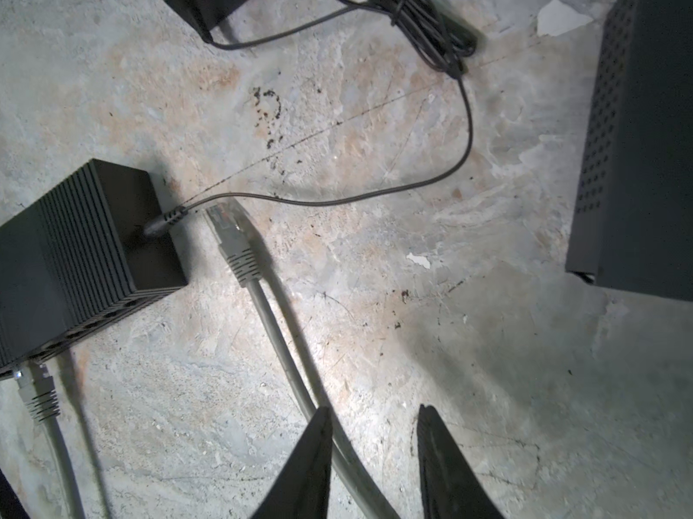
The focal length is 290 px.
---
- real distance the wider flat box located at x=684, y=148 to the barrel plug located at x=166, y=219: 20.9 centimetres.
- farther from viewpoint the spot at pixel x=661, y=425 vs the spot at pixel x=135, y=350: The spot at pixel x=135, y=350.
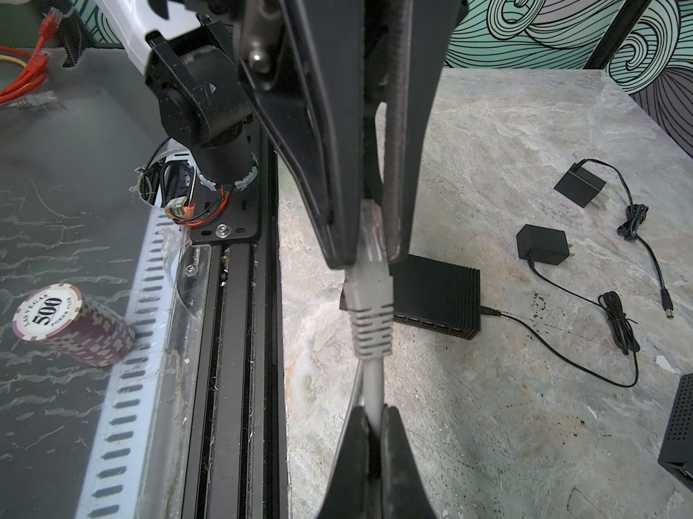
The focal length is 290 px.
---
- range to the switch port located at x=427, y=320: 28.1 centimetres.
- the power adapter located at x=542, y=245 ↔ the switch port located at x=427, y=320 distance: 17.5 centimetres.
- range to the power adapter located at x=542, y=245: 32.6 centimetres.
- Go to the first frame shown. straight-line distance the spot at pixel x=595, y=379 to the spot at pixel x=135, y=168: 24.4 centimetres.
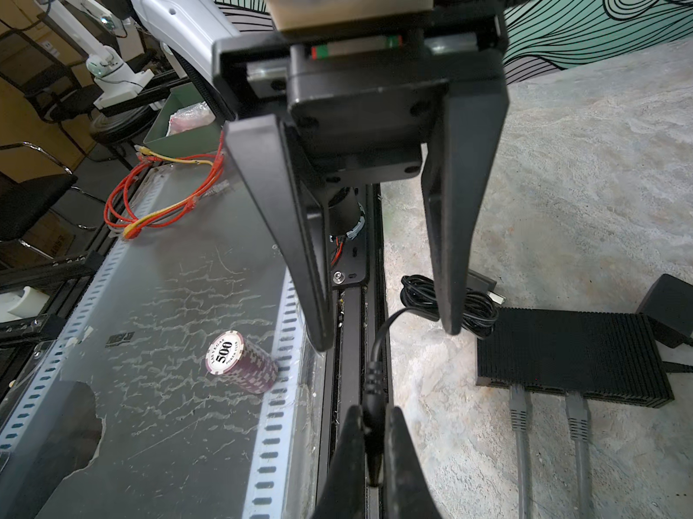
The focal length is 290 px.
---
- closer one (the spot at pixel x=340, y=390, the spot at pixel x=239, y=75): The spot at pixel x=239, y=75.
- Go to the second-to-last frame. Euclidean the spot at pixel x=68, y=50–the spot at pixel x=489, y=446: 75.4 centimetres.
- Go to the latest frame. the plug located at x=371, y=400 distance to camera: 9.3 centimetres.
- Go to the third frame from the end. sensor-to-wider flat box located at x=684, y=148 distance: 8.3 centimetres.
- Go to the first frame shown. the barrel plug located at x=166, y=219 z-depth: 15.3 centimetres.
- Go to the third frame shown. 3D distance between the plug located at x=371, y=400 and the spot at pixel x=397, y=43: 10.7 centimetres.
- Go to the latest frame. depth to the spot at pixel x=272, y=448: 29.9 centimetres.
